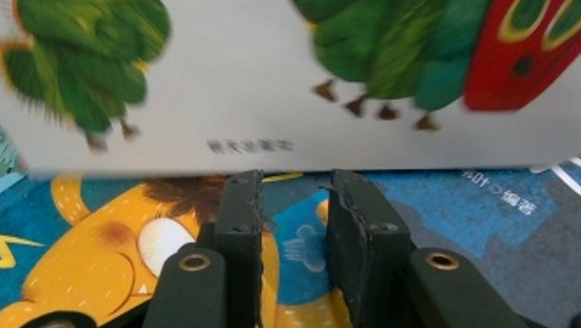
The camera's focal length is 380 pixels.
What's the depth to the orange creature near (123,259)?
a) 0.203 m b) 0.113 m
b
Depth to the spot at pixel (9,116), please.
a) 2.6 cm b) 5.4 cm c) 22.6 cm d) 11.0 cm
d
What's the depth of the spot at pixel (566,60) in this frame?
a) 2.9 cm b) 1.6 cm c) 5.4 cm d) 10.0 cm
d
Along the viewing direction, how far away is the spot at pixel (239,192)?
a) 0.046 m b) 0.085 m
b
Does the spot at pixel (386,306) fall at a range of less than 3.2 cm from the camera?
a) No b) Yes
a
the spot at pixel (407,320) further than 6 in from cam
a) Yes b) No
b
